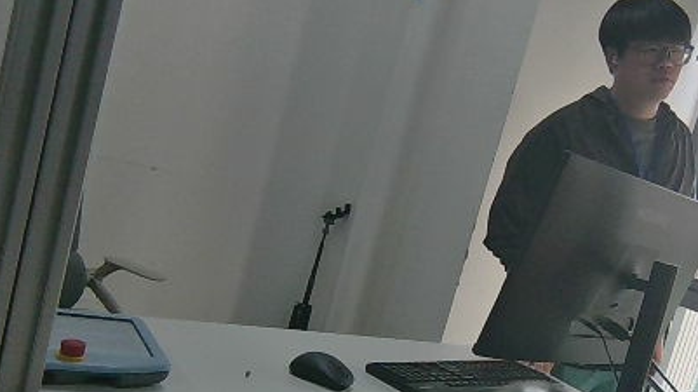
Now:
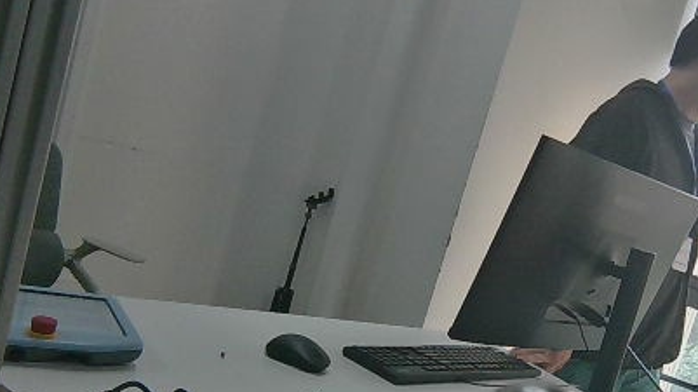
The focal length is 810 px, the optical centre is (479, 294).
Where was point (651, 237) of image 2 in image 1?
[674, 250]
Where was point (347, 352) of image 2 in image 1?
[370, 369]
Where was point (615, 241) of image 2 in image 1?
[637, 254]
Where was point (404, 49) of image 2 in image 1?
[419, 64]
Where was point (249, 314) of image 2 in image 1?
[273, 332]
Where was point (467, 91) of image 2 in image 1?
[483, 105]
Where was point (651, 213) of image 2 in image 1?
[673, 225]
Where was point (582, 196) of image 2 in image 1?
[604, 209]
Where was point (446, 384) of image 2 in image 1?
out of view
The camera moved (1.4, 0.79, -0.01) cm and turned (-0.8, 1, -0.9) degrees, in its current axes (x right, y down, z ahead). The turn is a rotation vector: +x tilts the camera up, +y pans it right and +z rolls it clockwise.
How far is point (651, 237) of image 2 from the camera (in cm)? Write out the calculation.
Match in image 1: (674, 250)
Lens distortion: small
Corrected for the turn = (674, 250) rotated by (0.8, -1, 0.9) degrees = (660, 242)
Parallax in x = 660 − 651 = 9 px, too small to triangulate
Depth by eye ≈ 141.7 cm
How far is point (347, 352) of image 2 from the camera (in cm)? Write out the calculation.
Match in image 1: (370, 369)
Lens distortion: small
Corrected for the turn = (370, 369) rotated by (0.8, -1, 0.9) degrees = (355, 356)
Parallax in x = 355 − 347 = 8 px, too small to triangulate
Depth by eye ≈ 143.3 cm
